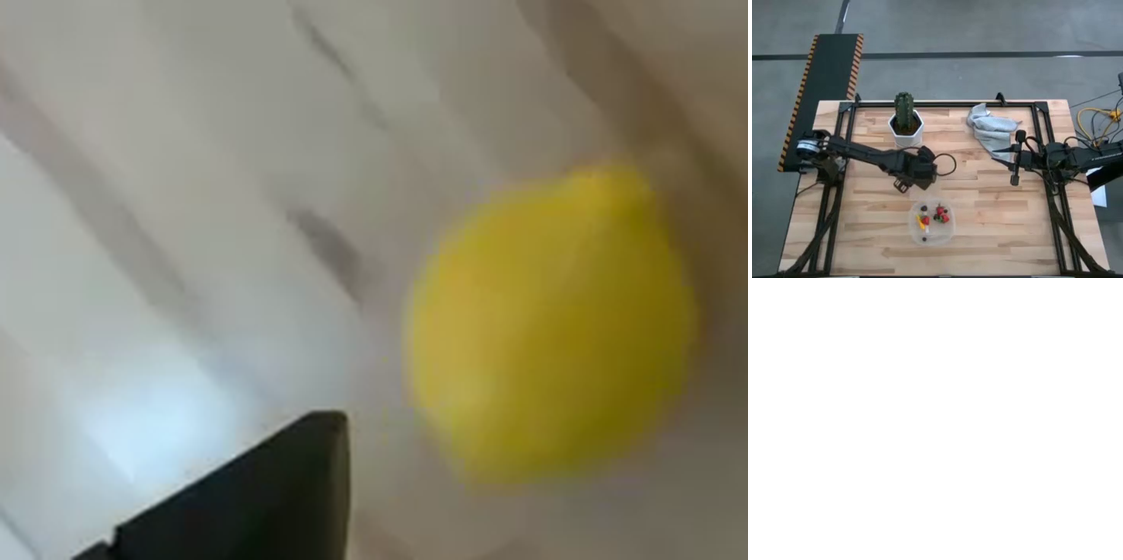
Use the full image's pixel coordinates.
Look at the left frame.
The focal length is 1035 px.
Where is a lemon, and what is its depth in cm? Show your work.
Pixel: (555, 319)
Opposite edges: (409, 375), (695, 280)
Span in pixels = sqrt((695 - 409)^2 + (375 - 280)^2) = 301 px
Physical span: about 4.8 cm
Depth = focal length * physical span / span in pixels = 1035 * 4.8 / 301 = 16.5 cm
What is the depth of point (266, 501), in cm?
8.2
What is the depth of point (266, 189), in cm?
20.2
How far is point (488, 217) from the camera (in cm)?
16.5
